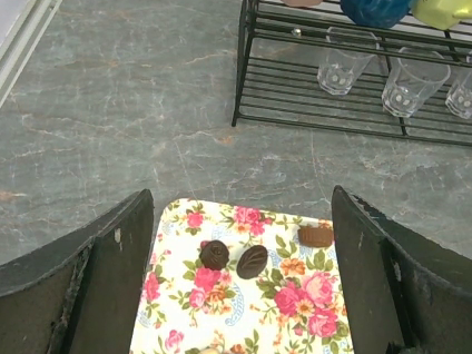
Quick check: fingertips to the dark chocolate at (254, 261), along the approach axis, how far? Estimated 10.2 cm.
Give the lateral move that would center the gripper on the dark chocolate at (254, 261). That's 0.9 cm right.
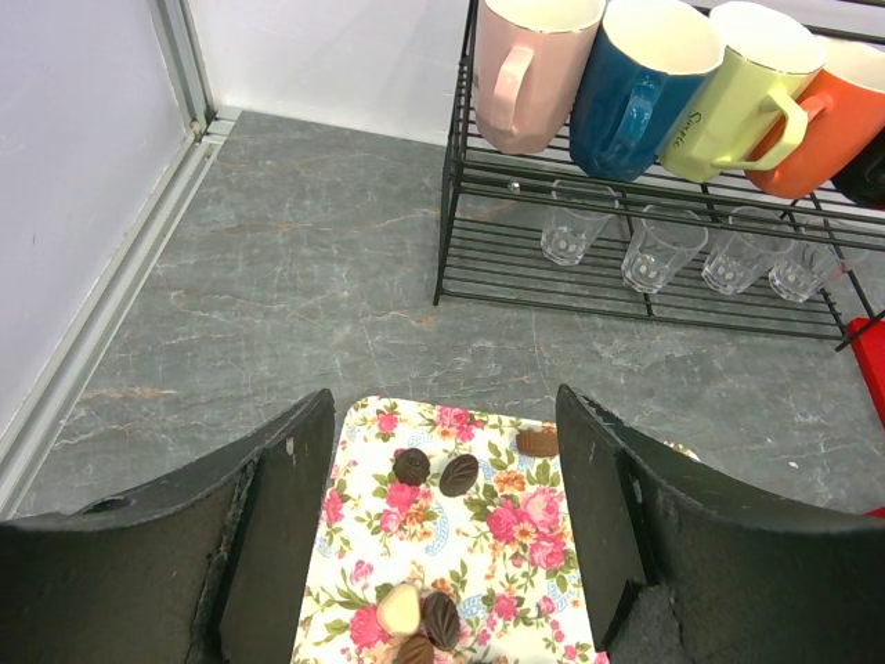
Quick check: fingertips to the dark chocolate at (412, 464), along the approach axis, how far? Estimated 10.6 cm.
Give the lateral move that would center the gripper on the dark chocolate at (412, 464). That's 2.7 cm left.
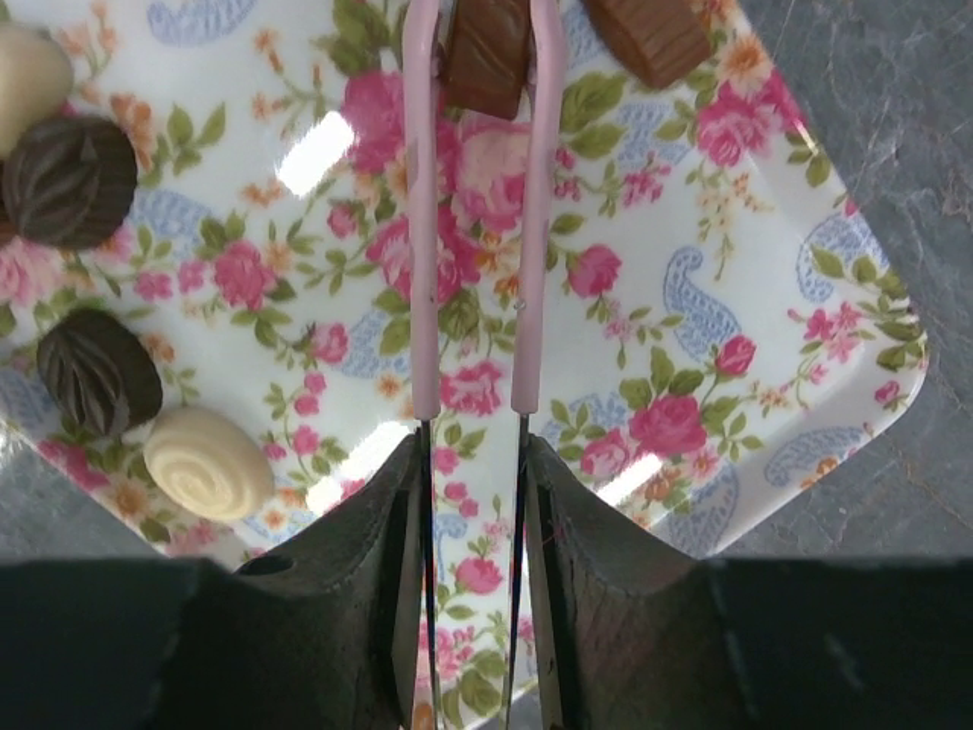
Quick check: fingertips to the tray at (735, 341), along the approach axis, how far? Estimated 4.3 cm.
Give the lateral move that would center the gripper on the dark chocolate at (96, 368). That's 10.0 cm left.
